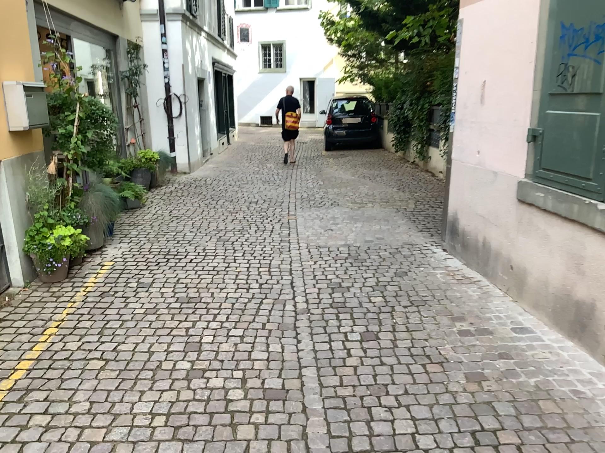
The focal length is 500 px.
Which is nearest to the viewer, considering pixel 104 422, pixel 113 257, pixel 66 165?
pixel 104 422

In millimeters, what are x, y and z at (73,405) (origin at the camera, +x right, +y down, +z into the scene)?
(-1085, 868, 2434)

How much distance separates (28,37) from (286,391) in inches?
139

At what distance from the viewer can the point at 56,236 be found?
156 inches

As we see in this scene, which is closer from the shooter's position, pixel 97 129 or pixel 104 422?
pixel 104 422

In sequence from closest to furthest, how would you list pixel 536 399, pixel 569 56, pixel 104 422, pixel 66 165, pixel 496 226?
pixel 104 422 < pixel 536 399 < pixel 569 56 < pixel 496 226 < pixel 66 165

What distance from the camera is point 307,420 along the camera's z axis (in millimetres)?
2363

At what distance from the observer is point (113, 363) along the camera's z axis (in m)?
2.84

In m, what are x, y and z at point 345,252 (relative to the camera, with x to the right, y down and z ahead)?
(0.47, 0.25, 4.94)

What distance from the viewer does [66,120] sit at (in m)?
4.47

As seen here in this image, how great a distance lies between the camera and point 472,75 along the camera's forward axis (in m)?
4.20

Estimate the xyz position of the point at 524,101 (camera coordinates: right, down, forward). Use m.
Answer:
(1.55, -0.86, 3.43)

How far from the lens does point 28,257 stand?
4.00 metres

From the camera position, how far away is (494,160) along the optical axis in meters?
3.86

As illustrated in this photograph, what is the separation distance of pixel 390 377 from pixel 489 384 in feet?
1.66

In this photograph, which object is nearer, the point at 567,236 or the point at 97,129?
the point at 567,236

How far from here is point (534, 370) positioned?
2.73 metres

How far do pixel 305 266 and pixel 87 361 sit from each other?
2.13 meters

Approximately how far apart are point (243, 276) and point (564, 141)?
101 inches

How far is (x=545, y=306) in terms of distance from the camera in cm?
324

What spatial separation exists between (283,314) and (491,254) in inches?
68.0

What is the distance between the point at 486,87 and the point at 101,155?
135 inches

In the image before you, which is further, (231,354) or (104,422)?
(231,354)
